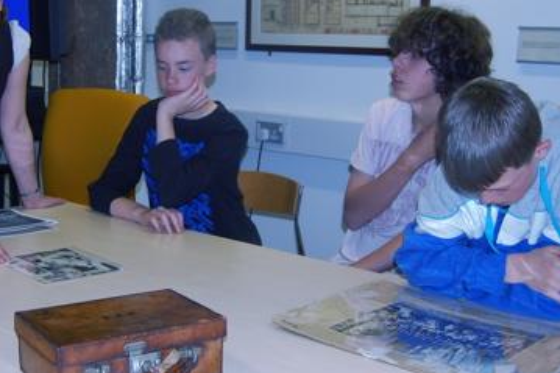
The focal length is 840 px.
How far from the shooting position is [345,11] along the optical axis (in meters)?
3.29

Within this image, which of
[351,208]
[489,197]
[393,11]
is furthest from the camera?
[393,11]

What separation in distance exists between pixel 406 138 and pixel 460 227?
2.40ft

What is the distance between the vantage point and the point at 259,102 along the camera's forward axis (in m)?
3.61

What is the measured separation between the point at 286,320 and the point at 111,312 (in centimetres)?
33

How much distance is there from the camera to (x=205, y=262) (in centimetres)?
181

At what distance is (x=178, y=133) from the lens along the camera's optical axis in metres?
2.26

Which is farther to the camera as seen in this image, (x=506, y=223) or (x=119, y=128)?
(x=119, y=128)

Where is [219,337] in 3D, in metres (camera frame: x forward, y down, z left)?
(1.22, 0.22, 0.09)

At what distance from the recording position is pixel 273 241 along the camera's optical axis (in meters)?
3.69

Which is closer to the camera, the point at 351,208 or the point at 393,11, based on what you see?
the point at 351,208

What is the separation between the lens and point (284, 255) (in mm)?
1896

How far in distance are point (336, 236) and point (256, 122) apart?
0.58m

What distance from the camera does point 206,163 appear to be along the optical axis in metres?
2.15

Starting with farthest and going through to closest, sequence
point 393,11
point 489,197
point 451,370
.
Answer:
point 393,11 → point 489,197 → point 451,370

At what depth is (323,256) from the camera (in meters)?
3.49

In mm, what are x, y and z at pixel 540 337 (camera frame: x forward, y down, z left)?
(1413, 244, -418)

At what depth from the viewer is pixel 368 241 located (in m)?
2.37

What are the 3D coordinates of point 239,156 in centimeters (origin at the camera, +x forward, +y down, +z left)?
(222, -8, 11)

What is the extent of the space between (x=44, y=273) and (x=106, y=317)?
0.50 metres

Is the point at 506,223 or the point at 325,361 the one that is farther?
the point at 506,223

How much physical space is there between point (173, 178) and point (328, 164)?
4.62 feet

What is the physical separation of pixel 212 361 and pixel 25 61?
157 cm
